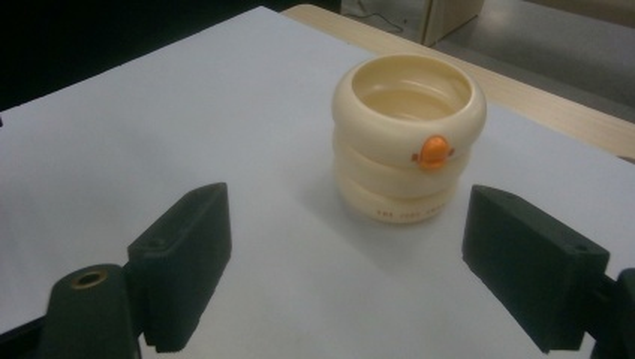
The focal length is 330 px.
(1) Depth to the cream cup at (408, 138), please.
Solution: 19.4 cm.
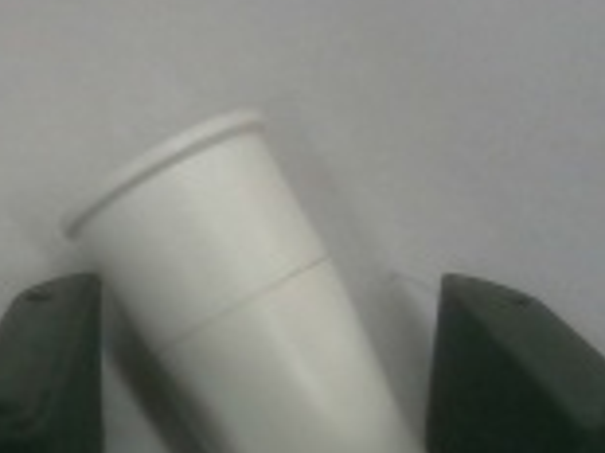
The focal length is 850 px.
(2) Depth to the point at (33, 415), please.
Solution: 6.6 cm.
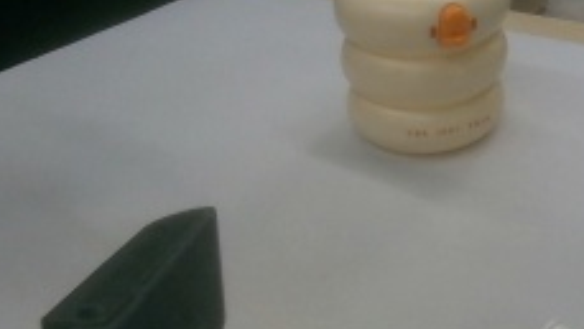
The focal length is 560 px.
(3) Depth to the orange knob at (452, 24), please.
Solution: 28.3 cm.
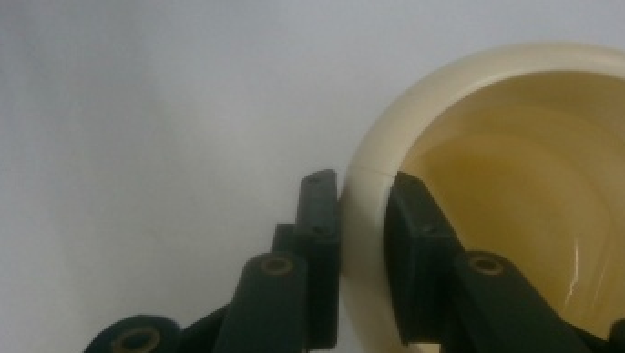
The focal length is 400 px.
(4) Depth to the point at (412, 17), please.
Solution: 21.7 cm.
